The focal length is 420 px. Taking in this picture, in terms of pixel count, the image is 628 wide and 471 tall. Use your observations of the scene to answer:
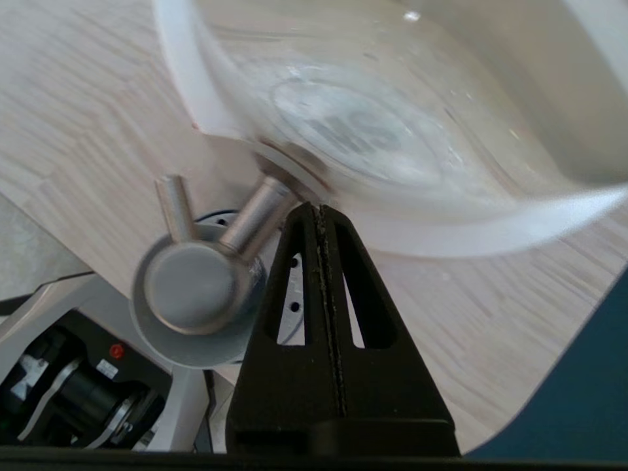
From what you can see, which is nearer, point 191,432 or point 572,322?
point 572,322

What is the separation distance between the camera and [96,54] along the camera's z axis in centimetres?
39.9

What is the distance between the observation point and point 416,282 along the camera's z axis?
1.243 ft

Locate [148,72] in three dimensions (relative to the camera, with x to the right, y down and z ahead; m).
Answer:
(-0.161, -0.158, 0.398)

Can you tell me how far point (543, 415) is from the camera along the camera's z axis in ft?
2.188

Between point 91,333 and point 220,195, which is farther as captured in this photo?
point 91,333

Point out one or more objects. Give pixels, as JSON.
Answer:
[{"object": "tap", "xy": [197, 282]}]

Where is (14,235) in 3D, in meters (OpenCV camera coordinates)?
(-0.917, 0.001, 1.211)

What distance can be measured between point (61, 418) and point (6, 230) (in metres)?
0.630

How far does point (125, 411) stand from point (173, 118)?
0.833m

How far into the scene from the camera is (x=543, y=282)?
0.381 m

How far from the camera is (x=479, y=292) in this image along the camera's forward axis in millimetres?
379

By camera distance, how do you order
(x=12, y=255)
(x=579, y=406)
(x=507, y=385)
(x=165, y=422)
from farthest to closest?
1. (x=12, y=255)
2. (x=165, y=422)
3. (x=579, y=406)
4. (x=507, y=385)

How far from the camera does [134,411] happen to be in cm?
97.3

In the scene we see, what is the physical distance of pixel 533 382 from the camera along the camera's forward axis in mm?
372

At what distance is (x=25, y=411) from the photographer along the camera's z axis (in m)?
0.932

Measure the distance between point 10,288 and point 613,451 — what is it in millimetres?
1474

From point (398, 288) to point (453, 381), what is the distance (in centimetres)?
9.1
